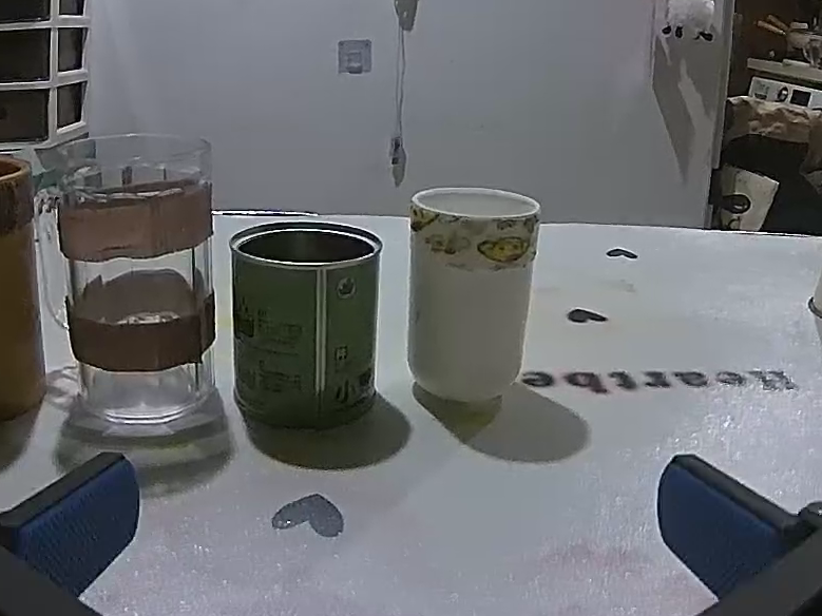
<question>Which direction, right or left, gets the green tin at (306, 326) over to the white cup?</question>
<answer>right</answer>
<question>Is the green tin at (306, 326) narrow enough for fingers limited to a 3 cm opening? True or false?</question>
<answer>false</answer>
